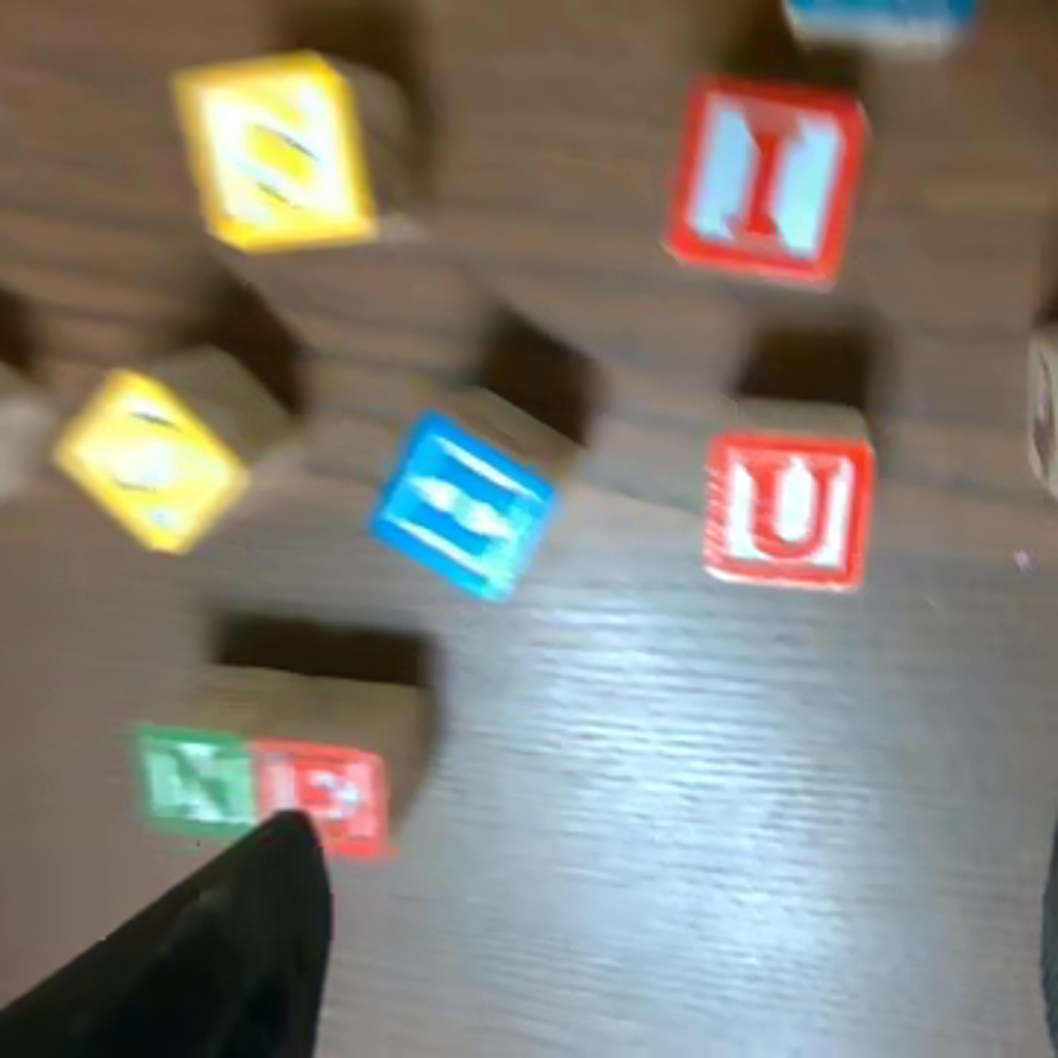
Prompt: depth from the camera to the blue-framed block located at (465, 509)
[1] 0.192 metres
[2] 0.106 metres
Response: 1

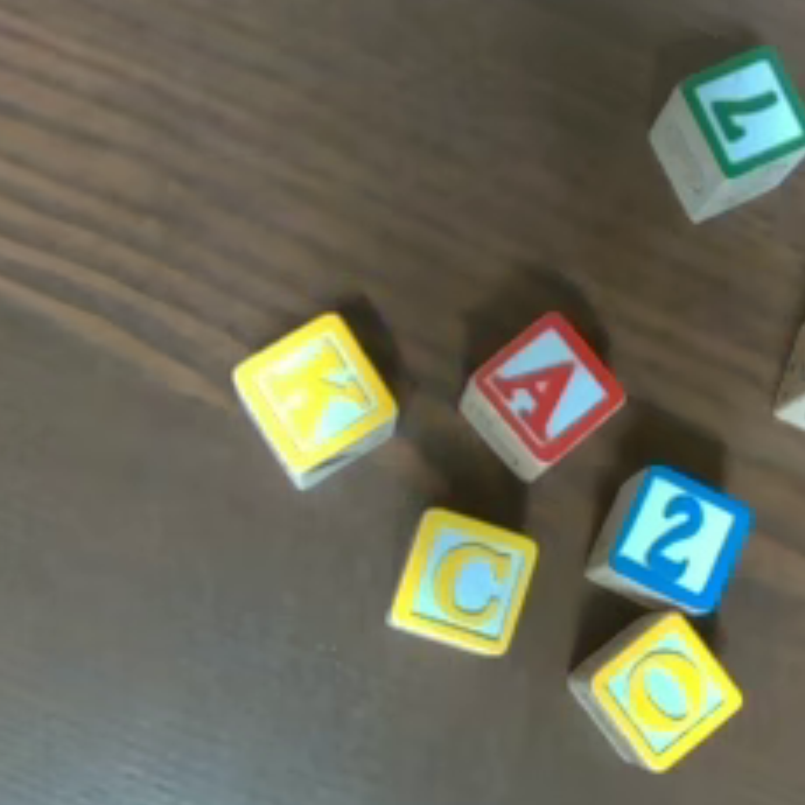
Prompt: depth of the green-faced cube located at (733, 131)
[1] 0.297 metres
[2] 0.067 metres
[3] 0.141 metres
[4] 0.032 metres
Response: 1

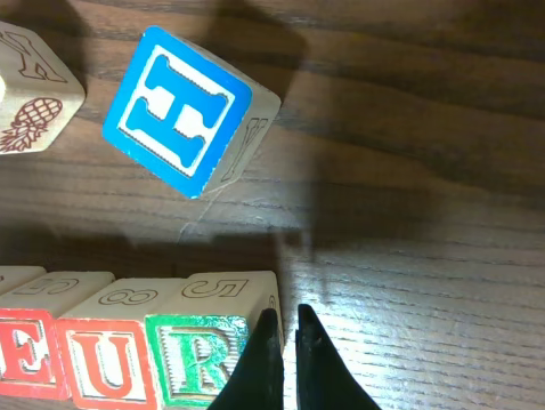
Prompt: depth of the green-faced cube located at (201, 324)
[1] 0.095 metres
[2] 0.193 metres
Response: 1

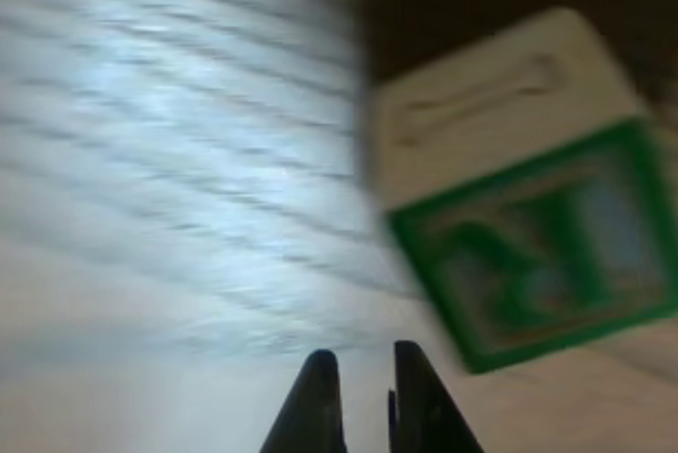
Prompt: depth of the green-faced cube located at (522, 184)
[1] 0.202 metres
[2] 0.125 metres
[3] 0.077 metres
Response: 3

